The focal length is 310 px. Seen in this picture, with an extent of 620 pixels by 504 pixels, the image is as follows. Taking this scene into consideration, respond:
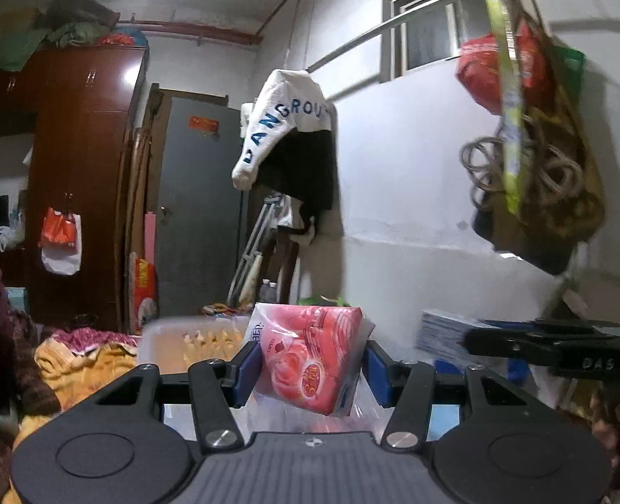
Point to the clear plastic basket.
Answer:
(192, 344)

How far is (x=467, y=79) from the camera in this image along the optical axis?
1.924ft

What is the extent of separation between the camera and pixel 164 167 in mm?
2263

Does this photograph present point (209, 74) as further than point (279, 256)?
Yes

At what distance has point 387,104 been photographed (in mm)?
1097

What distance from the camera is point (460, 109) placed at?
81.0 centimetres

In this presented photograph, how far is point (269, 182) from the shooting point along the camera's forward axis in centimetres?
123.5

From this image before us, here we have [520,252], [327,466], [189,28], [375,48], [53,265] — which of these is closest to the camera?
[327,466]

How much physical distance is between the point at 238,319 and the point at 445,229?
0.732 m

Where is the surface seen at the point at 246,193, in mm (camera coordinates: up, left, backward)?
(537, 573, -2729)

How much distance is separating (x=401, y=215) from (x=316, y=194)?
16.79 inches

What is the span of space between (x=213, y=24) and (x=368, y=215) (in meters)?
2.690

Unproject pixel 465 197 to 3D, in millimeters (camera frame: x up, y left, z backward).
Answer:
(168, -455, -811)

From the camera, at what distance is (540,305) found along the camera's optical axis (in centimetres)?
58.5

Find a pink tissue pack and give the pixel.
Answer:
[311,362]

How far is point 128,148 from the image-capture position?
6.575ft

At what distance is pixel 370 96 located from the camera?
1192 millimetres

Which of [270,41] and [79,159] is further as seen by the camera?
[270,41]

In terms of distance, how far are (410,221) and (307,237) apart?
0.597 m
